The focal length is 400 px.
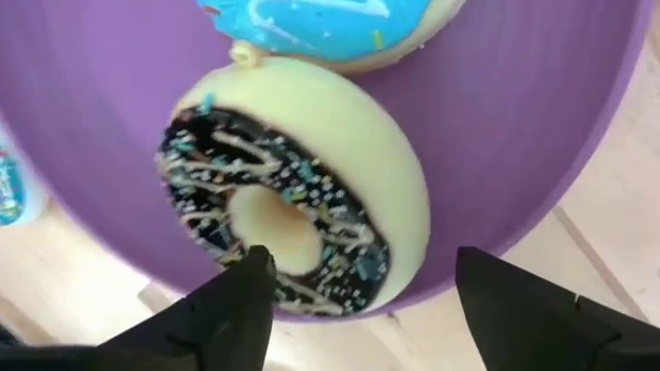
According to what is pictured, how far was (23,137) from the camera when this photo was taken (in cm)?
14.1

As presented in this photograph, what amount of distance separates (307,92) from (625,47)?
0.234 feet

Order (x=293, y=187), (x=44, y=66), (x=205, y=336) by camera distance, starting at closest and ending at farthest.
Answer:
(x=205, y=336)
(x=293, y=187)
(x=44, y=66)

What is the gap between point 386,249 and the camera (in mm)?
93

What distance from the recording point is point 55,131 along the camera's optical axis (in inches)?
5.68

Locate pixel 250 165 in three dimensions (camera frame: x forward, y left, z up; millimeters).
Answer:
(94, 19, 5)

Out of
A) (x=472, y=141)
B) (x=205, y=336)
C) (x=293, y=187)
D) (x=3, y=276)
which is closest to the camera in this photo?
(x=205, y=336)

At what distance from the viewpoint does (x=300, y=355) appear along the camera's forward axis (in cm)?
18.2

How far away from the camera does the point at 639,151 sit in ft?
0.390

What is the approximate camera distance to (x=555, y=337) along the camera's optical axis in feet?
0.217

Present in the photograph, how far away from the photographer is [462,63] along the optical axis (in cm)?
11.1

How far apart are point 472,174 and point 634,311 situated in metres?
0.085

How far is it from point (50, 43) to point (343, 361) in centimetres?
17.0

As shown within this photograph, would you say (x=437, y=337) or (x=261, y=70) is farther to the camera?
(x=437, y=337)

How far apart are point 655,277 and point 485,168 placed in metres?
0.077

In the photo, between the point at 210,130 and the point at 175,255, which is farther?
the point at 175,255

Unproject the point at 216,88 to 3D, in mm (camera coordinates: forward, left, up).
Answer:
(93, 26, 22)

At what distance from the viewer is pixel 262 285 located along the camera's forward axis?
0.292 ft

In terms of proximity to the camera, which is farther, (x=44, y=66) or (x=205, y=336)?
(x=44, y=66)

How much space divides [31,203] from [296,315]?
0.128m

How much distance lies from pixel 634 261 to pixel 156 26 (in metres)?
0.178

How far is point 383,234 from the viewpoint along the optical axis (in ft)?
0.300

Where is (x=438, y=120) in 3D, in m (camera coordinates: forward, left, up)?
(0.118, -0.032, 0.019)
